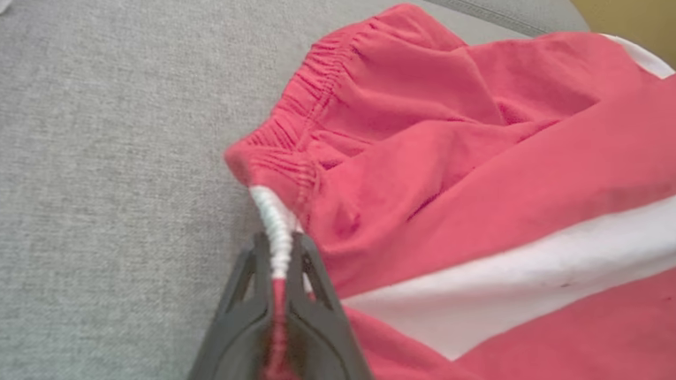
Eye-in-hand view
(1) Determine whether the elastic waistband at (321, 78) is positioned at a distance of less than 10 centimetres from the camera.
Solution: no
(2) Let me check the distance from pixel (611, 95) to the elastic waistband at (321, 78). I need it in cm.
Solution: Close to 14.4 centimetres.
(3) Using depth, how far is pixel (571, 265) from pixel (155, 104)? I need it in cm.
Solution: About 15.2 centimetres apart.
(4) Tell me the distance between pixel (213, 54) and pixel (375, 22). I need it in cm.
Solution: roughly 7.0 centimetres
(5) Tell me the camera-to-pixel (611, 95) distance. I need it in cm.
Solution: It's roughly 22.3 centimetres from the lens.
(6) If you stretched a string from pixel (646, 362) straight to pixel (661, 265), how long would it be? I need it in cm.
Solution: Just about 3.8 centimetres.
